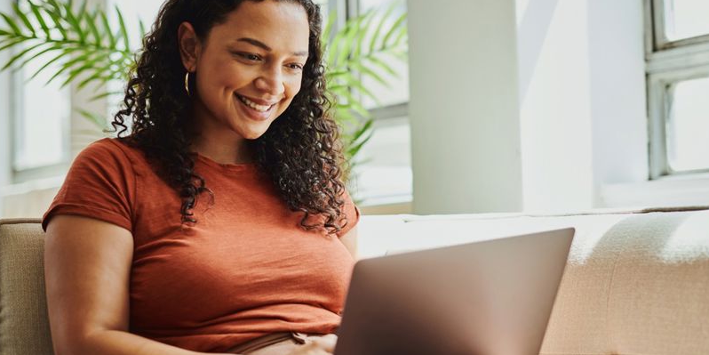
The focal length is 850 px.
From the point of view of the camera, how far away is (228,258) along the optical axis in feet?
4.24

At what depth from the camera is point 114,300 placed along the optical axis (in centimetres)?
119

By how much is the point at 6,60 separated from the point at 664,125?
3.50 m

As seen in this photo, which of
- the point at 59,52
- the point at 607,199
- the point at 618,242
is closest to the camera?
the point at 618,242

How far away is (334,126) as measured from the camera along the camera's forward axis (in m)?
1.71

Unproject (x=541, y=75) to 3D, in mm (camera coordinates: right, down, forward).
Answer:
(422, -231, 1910)

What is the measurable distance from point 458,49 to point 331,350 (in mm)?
1138

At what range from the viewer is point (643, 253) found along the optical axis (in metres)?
1.19

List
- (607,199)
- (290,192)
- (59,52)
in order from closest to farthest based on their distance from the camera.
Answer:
1. (290,192)
2. (607,199)
3. (59,52)

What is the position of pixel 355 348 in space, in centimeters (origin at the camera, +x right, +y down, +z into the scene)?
(0, 18, 90)

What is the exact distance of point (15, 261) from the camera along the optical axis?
132 centimetres

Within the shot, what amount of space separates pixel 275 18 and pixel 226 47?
0.10 meters

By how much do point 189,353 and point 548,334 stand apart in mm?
529

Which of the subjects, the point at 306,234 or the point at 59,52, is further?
the point at 59,52

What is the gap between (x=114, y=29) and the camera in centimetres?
346

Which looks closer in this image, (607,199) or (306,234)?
(306,234)

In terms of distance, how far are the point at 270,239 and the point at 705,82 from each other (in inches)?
47.0

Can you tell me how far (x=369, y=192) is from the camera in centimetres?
310

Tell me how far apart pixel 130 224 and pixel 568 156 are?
1.05m

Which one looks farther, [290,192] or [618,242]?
[290,192]

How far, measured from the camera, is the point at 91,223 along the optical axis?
3.97 feet

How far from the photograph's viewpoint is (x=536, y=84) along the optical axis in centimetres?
190

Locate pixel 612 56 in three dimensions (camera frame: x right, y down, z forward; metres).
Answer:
(0.62, -0.29, 2.02)
